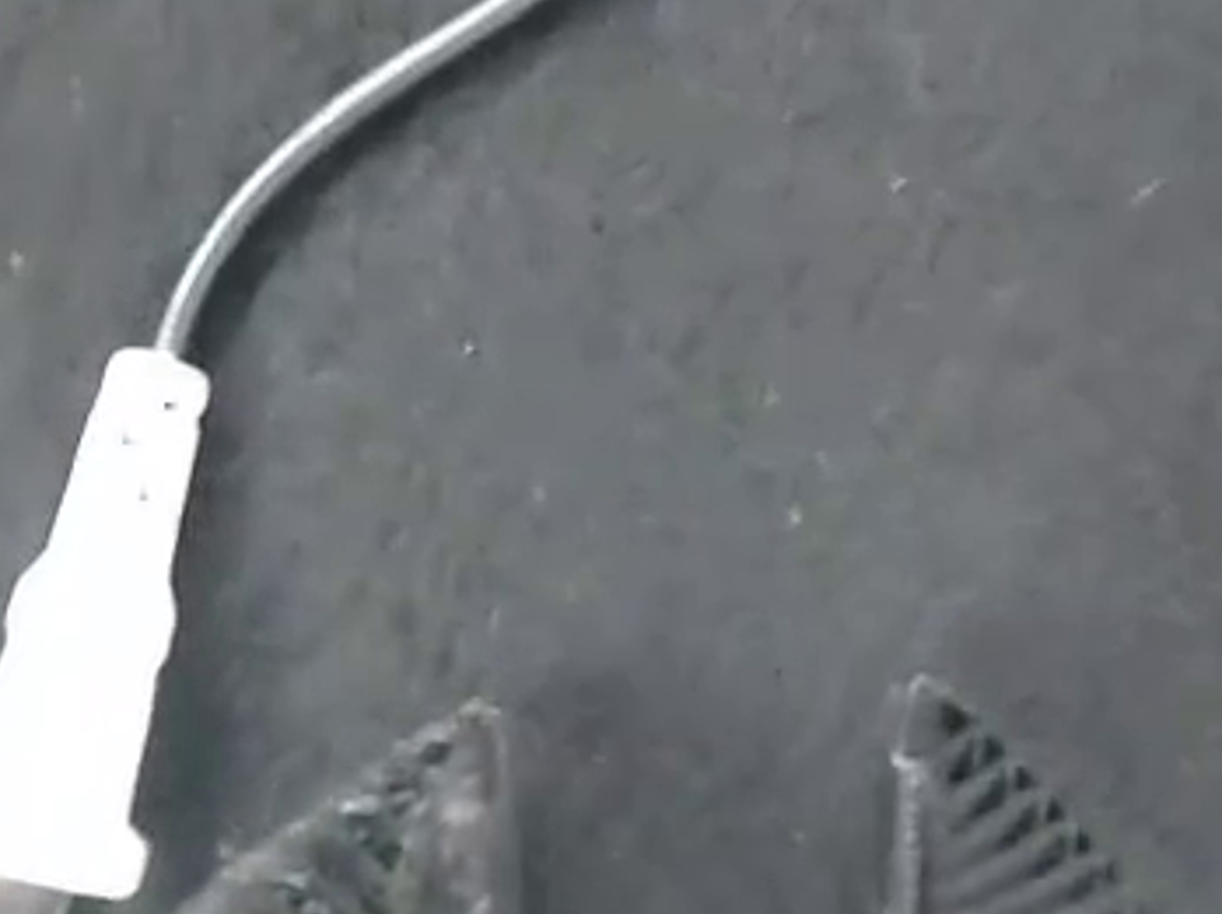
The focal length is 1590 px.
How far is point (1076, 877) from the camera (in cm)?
10.5
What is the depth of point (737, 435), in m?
0.134
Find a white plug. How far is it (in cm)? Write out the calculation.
Location: (33, 796)
Opposite edges: (21, 880), (81, 436)
Span in the image = √((81 − 21)² + (880 − 436)²) = 448 px
Physical span ≈ 3.3 cm
Distance = focal length × physical span / span in the image = 1590 × 3.3 / 448 = 11.7 cm
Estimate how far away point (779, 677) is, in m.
0.136
